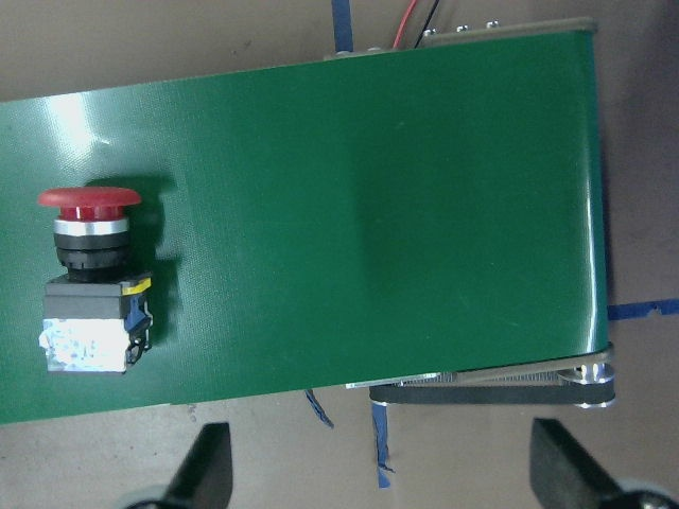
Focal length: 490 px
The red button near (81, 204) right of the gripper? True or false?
False
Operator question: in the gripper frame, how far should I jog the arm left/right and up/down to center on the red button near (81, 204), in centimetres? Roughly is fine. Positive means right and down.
(-12, -8)
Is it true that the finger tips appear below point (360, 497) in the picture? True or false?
False
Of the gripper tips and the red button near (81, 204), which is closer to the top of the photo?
The red button near (81, 204)
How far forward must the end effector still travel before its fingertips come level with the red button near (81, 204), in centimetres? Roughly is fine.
5
